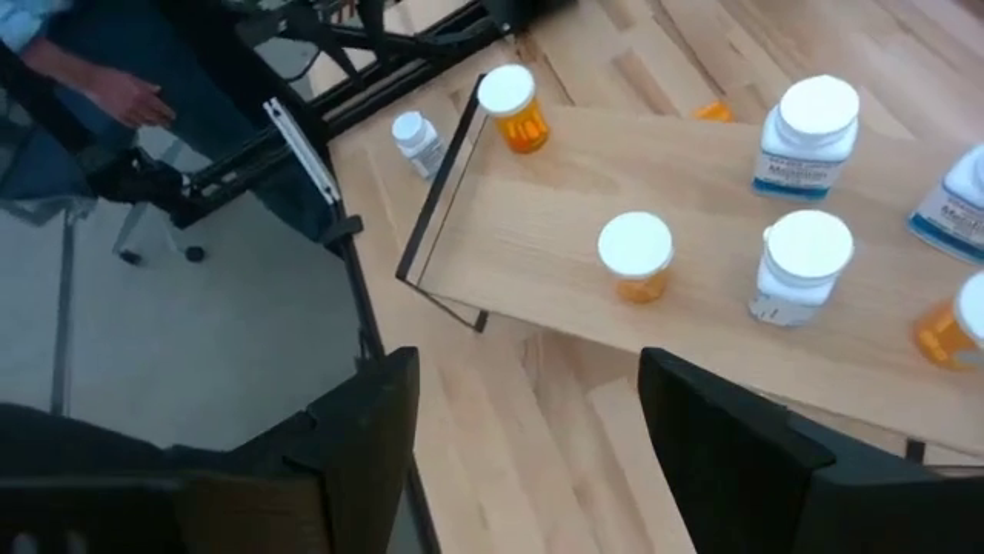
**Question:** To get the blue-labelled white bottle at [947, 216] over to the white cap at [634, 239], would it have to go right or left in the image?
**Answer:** left

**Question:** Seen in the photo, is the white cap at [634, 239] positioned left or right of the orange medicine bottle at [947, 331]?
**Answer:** left

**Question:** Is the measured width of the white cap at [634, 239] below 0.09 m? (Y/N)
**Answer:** Y

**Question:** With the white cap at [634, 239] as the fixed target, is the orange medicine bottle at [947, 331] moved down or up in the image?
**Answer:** up

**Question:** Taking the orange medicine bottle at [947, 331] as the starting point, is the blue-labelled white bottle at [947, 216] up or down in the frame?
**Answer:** up

